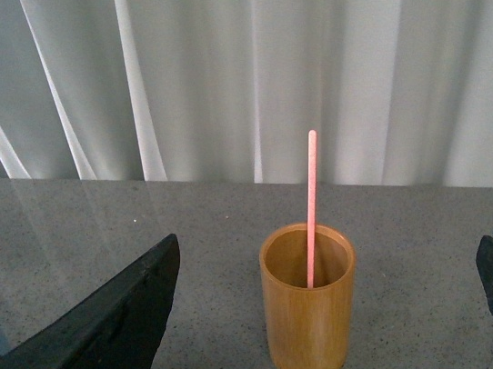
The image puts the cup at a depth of 11.7 inches.
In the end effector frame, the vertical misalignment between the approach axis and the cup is 7.5 inches down.
